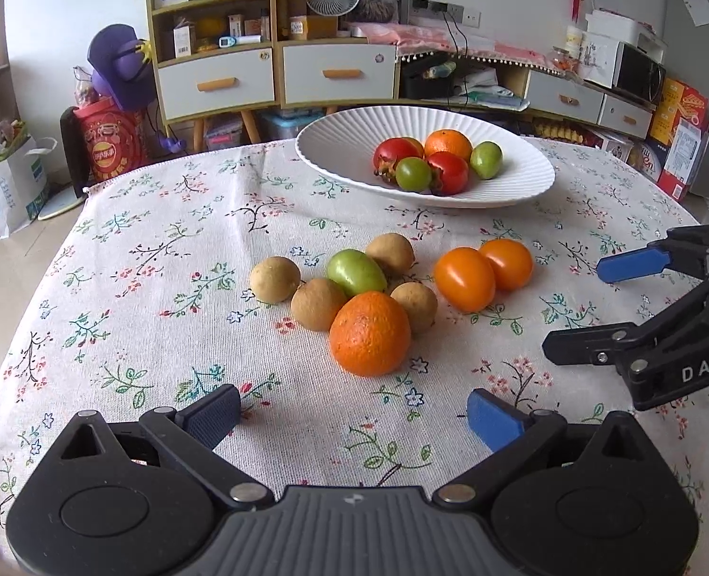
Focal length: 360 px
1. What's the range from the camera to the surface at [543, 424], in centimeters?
8.0
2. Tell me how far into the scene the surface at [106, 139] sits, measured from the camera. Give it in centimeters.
89.8
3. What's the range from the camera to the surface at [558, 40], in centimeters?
113.3
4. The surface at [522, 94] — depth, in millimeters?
1101
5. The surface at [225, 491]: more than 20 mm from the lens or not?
yes
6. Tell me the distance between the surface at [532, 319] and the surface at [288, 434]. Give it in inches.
5.6
